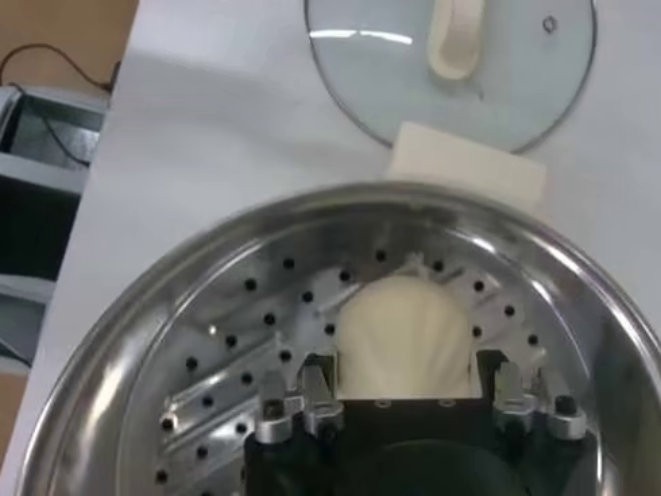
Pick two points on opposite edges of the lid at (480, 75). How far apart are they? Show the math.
True size ≈ 25.5 cm
Opposite edges: (321, 75), (584, 75)
Size in pixels = 584 - 321 = 263 px
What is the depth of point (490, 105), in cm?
42.4
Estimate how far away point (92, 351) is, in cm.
18.5
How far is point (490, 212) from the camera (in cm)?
20.6
